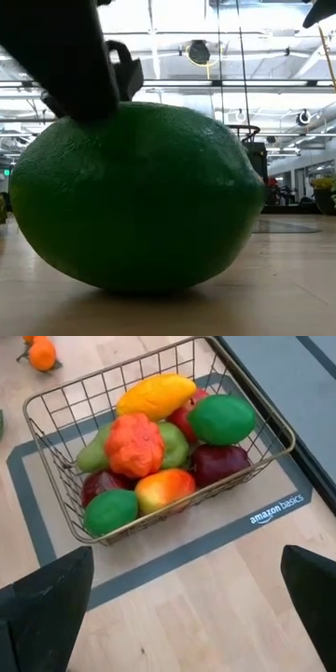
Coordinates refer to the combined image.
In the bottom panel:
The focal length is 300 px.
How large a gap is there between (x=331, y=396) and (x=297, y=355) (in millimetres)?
332

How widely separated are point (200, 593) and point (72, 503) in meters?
0.228

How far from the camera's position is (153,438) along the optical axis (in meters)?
0.369

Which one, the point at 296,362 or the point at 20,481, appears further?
the point at 296,362

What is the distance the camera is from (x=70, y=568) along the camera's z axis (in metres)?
0.084

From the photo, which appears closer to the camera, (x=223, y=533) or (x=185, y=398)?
(x=185, y=398)

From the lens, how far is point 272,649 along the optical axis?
0.380 metres

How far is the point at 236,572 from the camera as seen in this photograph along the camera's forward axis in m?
0.419

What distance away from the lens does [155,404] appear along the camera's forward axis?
0.400 metres

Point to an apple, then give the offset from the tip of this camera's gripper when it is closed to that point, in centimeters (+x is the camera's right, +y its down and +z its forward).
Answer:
(221, 462), offset (6.7, -7.6, 31.0)

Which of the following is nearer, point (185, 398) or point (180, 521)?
point (185, 398)

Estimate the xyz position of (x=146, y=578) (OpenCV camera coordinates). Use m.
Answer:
(-0.029, 0.102, 0.412)

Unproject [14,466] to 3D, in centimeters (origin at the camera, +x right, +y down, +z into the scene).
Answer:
(-24.8, -6.1, 47.6)

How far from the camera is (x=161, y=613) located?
15.53 inches

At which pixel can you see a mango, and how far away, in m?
(157,394), 0.395 m

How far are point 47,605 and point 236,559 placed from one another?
38.1 cm

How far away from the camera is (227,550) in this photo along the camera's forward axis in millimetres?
430

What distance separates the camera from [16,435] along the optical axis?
50.0 cm

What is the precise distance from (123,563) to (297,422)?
145.6cm
